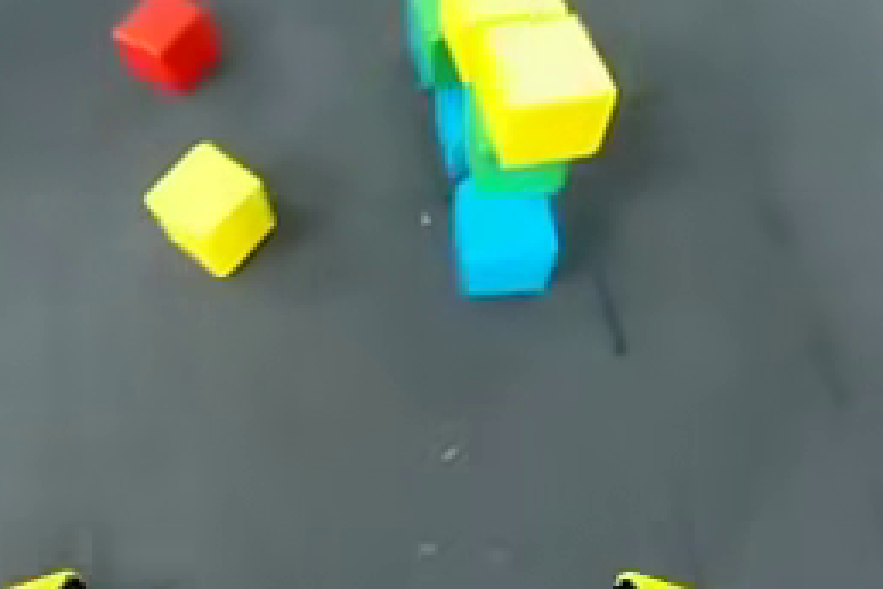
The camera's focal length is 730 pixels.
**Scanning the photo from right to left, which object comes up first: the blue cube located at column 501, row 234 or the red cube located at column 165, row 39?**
The blue cube

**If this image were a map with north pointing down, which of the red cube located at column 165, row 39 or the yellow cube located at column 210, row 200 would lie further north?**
The yellow cube

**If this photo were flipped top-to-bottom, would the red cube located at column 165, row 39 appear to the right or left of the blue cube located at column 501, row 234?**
Left

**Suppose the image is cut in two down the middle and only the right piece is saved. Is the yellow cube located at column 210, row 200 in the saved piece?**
No

